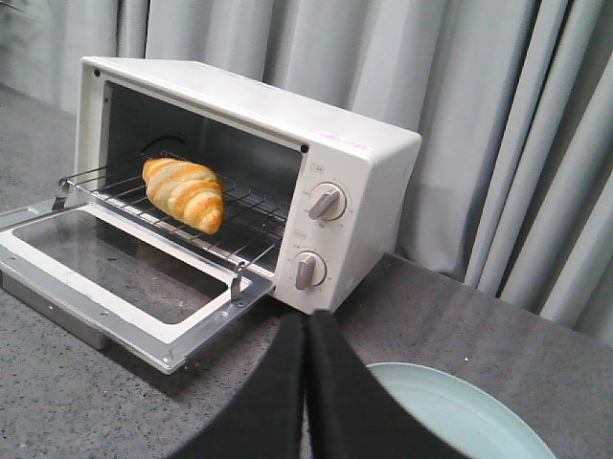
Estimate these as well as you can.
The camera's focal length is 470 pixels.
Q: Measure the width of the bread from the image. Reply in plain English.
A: That'd be about 2.5 inches.
